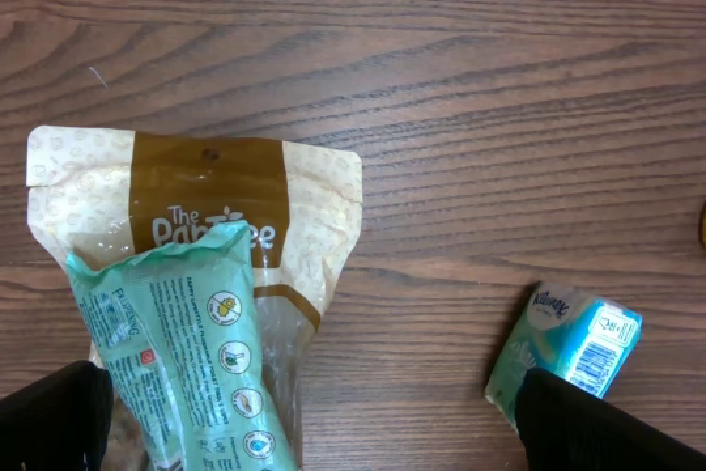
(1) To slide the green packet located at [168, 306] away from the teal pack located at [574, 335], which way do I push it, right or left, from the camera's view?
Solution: left
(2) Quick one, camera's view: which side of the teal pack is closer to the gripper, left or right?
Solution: left
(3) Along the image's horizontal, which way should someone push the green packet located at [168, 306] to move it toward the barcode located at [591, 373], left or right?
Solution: right
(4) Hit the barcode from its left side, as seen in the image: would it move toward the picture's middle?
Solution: no
